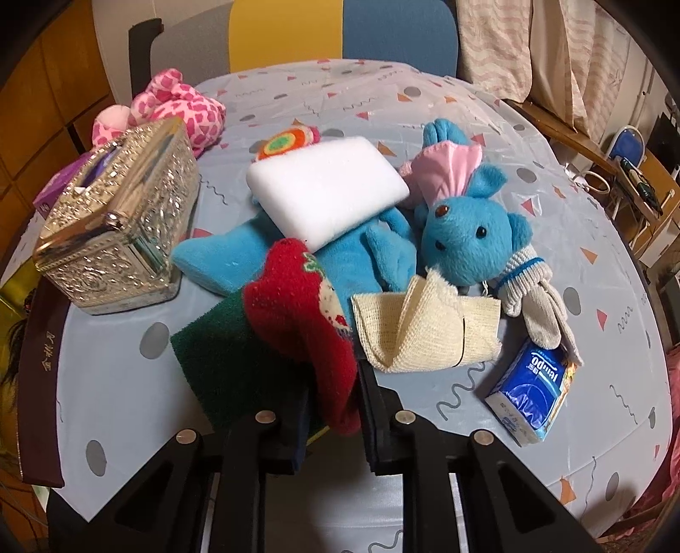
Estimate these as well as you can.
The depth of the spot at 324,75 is 45.0 centimeters.
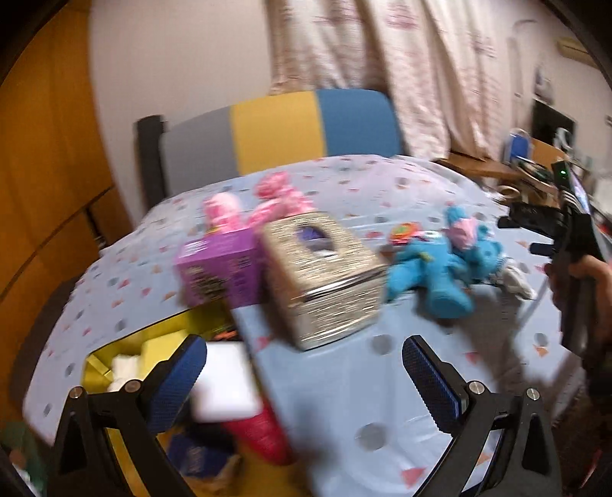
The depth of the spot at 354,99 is 83.7 centimeters.
